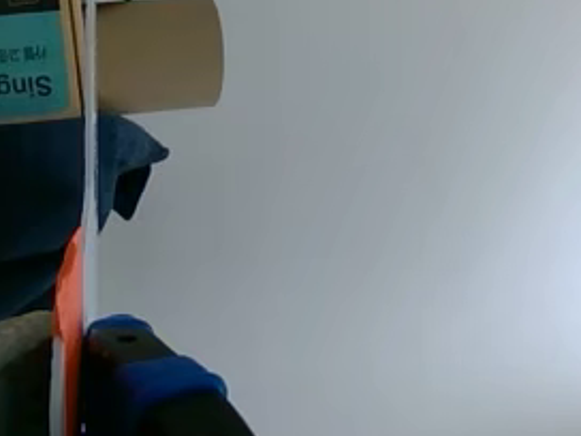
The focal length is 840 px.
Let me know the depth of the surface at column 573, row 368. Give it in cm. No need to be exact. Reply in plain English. Along the camera's viewing axis, the surface at column 573, row 368 is 204 centimeters out.
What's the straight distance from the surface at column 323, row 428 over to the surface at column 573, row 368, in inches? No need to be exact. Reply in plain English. A string stretched from the surface at column 323, row 428 to the surface at column 573, row 368 would measure 24 inches.
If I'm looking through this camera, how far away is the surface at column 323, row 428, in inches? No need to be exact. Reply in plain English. From where the picture was taken, the surface at column 323, row 428 is about 86 inches away.
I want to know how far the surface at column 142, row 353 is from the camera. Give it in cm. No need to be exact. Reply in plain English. The surface at column 142, row 353 sits 11 centimeters from the camera.
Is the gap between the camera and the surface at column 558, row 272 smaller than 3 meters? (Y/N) Y
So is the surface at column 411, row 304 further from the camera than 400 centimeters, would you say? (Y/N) N
